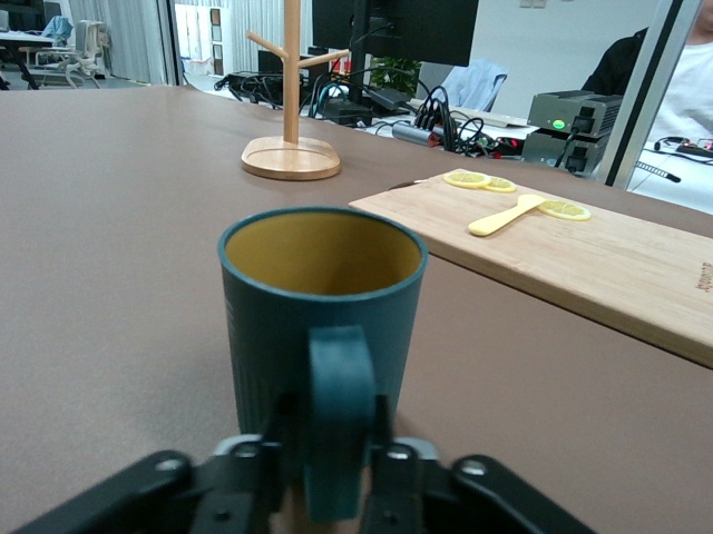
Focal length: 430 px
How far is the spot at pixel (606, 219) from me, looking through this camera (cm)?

around 47.2 cm

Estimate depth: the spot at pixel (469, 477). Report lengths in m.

around 0.106 m

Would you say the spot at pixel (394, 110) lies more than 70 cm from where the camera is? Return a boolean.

true

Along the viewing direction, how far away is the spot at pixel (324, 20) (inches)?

around 48.9 in

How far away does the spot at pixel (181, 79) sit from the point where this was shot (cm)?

around 125.1 cm

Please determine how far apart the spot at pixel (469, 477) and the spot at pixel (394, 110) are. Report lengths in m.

around 1.186 m

